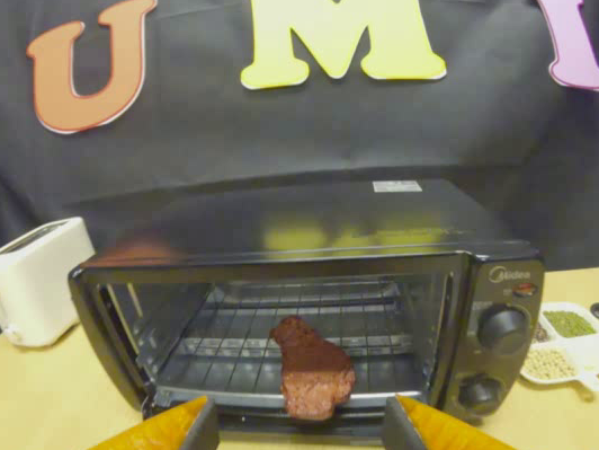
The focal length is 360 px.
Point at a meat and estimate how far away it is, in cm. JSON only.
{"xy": [319, 376], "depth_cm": 27.8}
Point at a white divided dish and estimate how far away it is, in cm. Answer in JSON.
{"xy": [593, 353], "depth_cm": 30.2}
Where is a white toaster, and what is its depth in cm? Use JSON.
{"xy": [23, 271], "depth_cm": 38.9}
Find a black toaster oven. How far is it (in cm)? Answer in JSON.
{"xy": [383, 257], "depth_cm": 21.0}
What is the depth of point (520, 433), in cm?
25.4
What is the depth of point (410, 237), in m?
0.234
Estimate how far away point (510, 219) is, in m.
0.603
